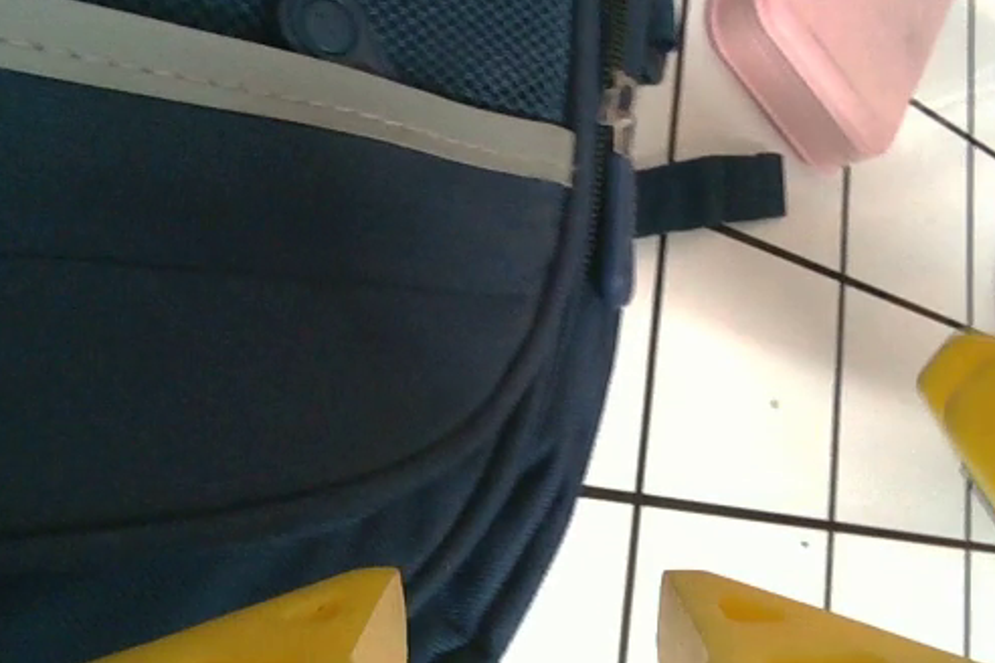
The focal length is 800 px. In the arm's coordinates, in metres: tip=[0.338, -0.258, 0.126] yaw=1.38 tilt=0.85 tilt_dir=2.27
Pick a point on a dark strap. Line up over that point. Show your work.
Dark strap: at (706, 191)
Spot straight below the gripper: (240, 524)
Gap right in the picture: about 0.152 m
Gap up in the picture: about 0.108 m
Picture right, in the arm's axes = (cos(yaw), sin(yaw)) = (cos(1.38), sin(1.38)) = (0.190, 0.982)
Picture up, in the arm's axes = (-sin(yaw), cos(yaw)) = (-0.982, 0.190)
Move = gap right * picture right + gap up * picture up = 0.152 * (0.190, 0.982) + 0.108 * (-0.982, 0.190) = (-0.077, 0.170) m
Target = tip + move = (0.338, -0.258) + (-0.077, 0.170) = (0.261, -0.088) m
Distance to move = sqrt((-0.077)^2 + 0.170^2) = 0.187 m
Lined up before moving (within 0.02 m)? 0.187 >= 0.02, so no
